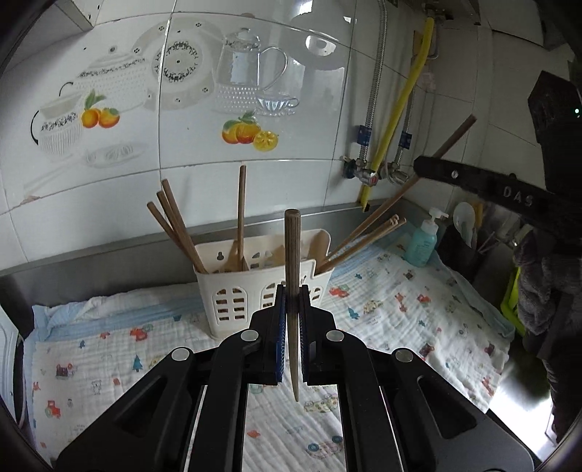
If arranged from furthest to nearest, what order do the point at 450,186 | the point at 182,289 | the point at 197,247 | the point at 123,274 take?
the point at 450,186 → the point at 182,289 → the point at 123,274 → the point at 197,247

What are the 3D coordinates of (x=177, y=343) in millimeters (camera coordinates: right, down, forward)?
(-178, 167, 282)

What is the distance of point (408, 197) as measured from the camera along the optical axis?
2.097 ft

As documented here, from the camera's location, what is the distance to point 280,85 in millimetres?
310

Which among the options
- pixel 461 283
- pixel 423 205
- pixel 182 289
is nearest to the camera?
pixel 182 289

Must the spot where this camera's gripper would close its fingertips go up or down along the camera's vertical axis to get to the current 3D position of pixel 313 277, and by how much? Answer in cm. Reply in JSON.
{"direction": "down", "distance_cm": 2.4}

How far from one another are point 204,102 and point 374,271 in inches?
19.04

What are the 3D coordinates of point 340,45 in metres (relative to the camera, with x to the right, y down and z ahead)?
(0.089, -0.362, 0.308)

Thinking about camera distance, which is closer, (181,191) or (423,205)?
(181,191)

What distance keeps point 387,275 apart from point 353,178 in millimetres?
245

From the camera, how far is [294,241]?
0.103 meters

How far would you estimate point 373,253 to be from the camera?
0.563m

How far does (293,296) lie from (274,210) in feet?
1.111

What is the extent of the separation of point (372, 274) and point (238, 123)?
1.362 feet

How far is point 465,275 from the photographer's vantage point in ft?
1.598

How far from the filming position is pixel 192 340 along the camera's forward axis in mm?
293

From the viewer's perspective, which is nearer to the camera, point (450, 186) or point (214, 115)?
point (214, 115)

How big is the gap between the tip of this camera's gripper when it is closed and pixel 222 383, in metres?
0.080

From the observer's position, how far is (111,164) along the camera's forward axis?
234 millimetres

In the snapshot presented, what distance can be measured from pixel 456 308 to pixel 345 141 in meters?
0.466

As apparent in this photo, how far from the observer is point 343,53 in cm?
32.0

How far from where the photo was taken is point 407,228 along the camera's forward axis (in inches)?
24.35

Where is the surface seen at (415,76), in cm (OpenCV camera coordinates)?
(25.5, -33.1, 32.8)

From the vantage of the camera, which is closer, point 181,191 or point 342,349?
point 342,349

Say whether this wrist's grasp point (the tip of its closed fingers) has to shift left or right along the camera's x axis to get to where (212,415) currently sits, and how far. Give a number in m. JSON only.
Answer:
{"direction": "left", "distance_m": 0.021}

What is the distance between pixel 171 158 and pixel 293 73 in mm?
243

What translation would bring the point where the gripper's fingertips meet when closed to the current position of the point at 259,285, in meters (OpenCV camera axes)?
(-0.041, 0.027, 0.137)
